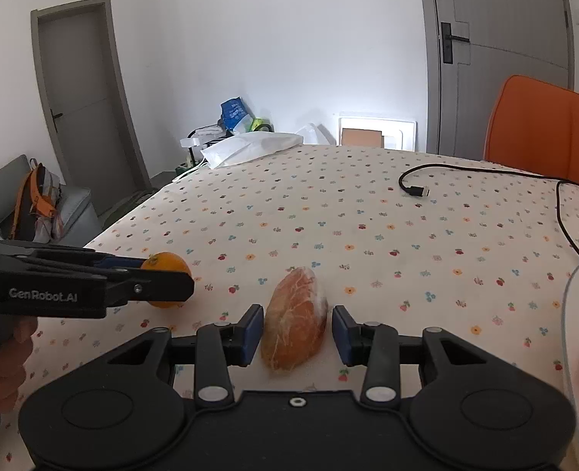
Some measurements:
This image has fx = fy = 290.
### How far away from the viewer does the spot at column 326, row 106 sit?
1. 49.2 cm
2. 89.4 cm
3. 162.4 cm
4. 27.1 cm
3

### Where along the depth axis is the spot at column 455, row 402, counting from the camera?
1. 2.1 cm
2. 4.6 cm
2

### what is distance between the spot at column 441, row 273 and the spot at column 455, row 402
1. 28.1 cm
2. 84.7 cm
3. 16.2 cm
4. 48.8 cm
3

